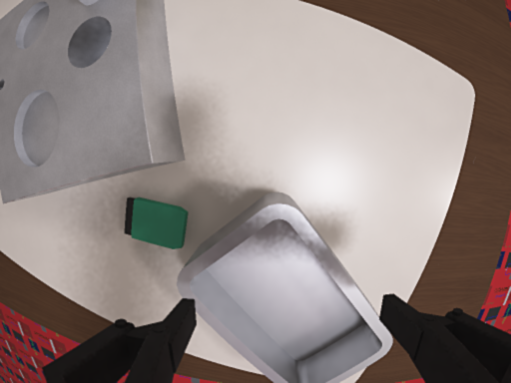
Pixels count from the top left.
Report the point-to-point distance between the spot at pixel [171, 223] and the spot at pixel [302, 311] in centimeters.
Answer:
11.7
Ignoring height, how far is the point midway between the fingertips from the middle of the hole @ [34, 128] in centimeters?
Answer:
18.6
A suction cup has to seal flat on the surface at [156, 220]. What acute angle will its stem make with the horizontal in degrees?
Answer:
90
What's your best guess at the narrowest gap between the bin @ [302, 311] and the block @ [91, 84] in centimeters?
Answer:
5.3
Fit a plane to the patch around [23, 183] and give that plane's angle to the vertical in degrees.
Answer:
90
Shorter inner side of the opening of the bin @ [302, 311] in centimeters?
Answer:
7.1
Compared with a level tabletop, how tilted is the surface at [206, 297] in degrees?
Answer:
89
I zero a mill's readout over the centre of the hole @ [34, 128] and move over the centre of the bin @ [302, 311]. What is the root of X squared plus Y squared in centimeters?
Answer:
20.8
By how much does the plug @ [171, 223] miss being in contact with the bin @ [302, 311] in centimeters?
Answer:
1.0
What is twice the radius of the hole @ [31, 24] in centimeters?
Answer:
3.9
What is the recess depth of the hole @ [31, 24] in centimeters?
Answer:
0.9
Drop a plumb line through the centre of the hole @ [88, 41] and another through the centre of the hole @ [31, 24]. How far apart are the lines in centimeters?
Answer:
7.2
